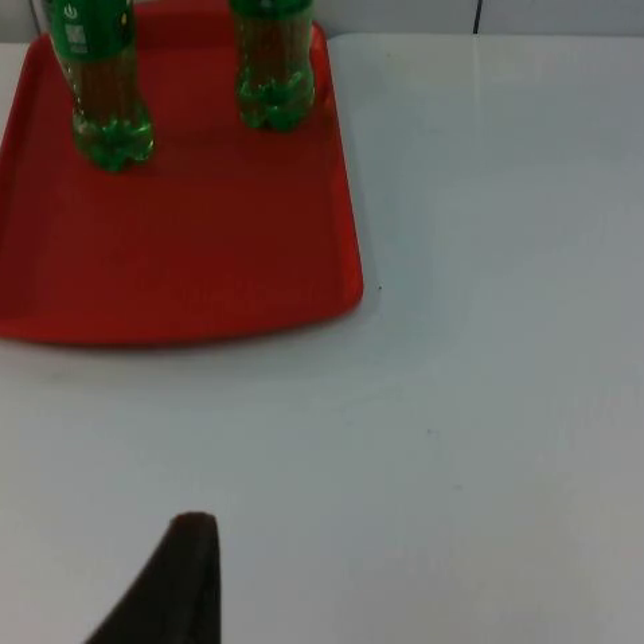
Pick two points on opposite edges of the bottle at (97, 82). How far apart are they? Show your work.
Real size ≈ 4.6 cm
Edge pixels: (70, 87), (136, 76)
Apparent size = √((136 - 70)² + (87 - 76)²) = 67 px
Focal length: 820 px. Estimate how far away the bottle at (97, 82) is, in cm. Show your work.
Distance from the camera = focal length × real size / apparent size = 820 × 4.6 / 67 = 56.3 cm
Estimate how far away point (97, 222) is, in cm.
57.8
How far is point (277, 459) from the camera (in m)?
0.45
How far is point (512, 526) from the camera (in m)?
0.42
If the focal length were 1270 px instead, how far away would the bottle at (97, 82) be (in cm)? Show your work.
Distance from the camera = focal length × real size / apparent size = 1270 × 4.6 / 67 = 87.2 cm
